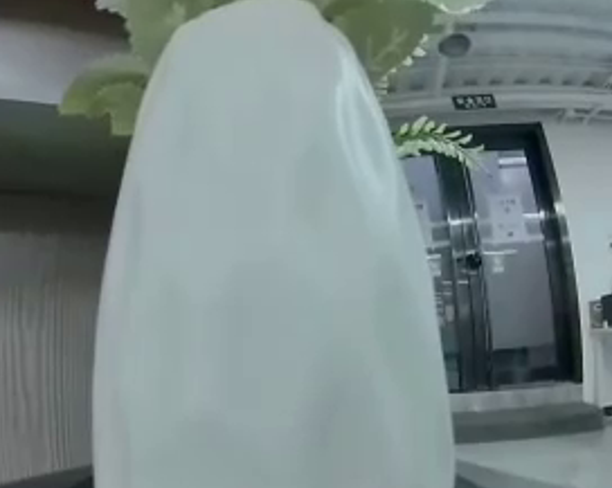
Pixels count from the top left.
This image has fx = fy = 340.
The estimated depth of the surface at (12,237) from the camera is 0.23 m.
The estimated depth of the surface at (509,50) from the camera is 2.34 m.
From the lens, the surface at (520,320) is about 2.69 m away.
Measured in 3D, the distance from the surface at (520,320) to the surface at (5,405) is 3.32 m.
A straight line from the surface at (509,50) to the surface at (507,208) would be 1.32 m long.
